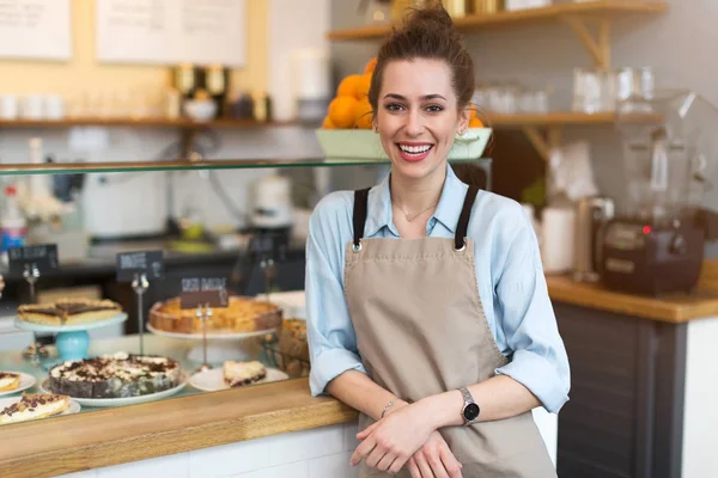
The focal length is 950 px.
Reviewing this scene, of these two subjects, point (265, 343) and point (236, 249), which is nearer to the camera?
point (265, 343)

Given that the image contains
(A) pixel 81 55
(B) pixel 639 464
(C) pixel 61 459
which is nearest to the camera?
(C) pixel 61 459

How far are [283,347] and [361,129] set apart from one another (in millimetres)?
522

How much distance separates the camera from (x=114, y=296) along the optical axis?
3881 millimetres

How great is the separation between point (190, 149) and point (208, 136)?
0.14 m

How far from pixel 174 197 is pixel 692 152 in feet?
8.53

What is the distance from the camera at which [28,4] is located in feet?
14.2

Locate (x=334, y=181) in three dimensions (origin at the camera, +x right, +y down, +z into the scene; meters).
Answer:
(-0.06, -0.15, 2.38)

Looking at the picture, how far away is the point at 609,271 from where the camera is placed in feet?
10.5

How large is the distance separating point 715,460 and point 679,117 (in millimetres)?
1130

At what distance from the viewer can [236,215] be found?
490 cm

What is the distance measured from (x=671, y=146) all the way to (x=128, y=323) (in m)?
1.91

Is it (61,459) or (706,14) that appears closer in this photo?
(61,459)

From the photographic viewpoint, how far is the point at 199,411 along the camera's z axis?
1.70 m

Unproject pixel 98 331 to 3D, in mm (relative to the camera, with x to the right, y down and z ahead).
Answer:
(-606, 216, 2213)

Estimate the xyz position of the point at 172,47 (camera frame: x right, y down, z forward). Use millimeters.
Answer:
(-941, -971, 4805)

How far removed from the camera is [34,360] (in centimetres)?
203

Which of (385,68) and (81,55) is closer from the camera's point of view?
(385,68)

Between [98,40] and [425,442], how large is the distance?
11.6ft

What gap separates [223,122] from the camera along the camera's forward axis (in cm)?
477

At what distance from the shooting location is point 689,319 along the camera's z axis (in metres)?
2.90

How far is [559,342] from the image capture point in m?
1.67

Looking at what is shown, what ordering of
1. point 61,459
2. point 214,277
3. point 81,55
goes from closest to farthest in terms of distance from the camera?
point 61,459 → point 214,277 → point 81,55
